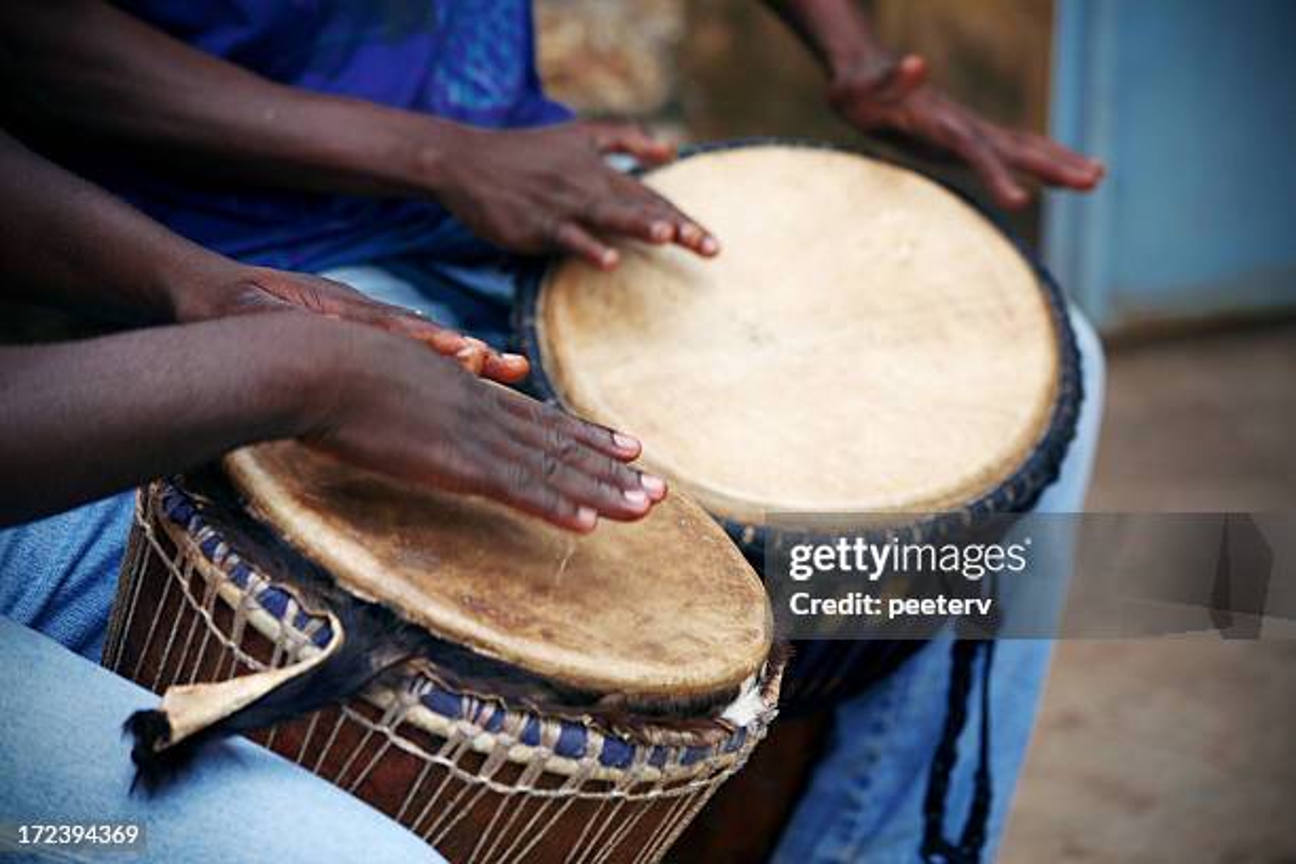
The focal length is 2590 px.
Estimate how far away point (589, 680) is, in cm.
122.0
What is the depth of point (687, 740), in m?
1.25
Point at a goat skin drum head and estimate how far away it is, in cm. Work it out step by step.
Pixel: (526, 574)
Endpoints: (225, 469), (767, 646)
Apparent size = sqrt((767 - 225)^2 + (646 - 469)^2) = 570 px
Real size ≈ 27.4 cm
Depth = focal length * real size / apparent size = 2590 * 27.4 / 570 = 124.5 cm
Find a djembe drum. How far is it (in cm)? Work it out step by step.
Pixel: (816, 365)
Endpoints: (549, 263), (1051, 473)
Apparent size = sqrt((1051 - 549)^2 + (473 - 263)^2) = 544 px
Real size ≈ 32.8 cm
Depth = focal length * real size / apparent size = 2590 * 32.8 / 544 = 156.2 cm
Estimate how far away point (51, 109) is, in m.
1.52
